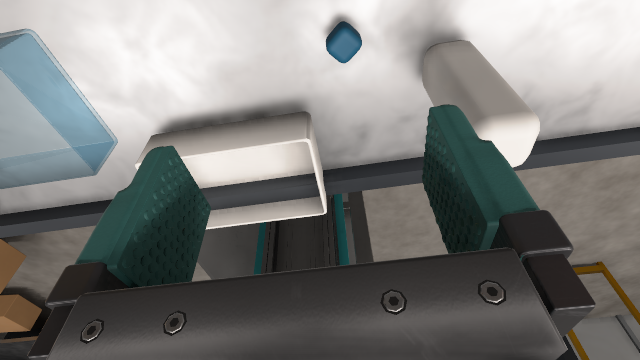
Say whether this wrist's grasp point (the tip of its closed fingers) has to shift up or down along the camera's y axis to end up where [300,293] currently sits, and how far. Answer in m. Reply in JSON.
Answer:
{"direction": "down", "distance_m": 0.029}

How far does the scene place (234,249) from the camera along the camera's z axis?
3.105 ft

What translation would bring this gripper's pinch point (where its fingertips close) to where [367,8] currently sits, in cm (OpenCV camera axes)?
(5.0, -15.4, 17.0)

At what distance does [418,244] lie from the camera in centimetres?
213.5

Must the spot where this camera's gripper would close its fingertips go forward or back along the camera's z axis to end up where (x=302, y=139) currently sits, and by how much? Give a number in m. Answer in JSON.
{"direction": "forward", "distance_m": 0.208}

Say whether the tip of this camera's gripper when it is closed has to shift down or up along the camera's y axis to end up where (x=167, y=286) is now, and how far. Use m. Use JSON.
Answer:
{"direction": "down", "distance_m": 0.030}

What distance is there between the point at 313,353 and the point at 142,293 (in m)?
0.040

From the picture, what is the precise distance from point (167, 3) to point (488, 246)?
1.081ft

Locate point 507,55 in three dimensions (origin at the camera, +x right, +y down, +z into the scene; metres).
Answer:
(0.197, -0.131, 0.337)

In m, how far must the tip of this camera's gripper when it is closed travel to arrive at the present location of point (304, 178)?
0.310

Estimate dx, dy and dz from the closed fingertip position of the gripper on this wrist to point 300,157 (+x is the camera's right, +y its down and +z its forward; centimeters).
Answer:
(-2.0, -2.3, 29.3)

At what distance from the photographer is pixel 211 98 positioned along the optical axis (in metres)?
0.362

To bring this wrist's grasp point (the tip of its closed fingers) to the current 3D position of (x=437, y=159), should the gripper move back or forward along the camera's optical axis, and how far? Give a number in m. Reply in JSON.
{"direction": "back", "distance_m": 0.022}

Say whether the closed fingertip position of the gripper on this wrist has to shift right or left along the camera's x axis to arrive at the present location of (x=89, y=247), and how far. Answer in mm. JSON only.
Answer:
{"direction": "left", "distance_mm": 59}

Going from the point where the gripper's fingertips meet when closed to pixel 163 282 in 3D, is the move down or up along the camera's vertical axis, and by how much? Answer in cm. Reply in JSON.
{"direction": "down", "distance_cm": 4.0}

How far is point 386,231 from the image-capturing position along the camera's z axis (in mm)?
2019

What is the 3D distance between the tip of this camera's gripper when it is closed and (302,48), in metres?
0.232

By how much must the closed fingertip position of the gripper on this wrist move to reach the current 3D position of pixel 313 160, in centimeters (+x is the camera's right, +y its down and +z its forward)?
(-0.2, -1.5, 22.8)

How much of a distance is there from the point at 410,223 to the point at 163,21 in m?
1.854

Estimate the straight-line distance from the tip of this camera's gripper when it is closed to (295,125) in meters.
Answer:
0.234
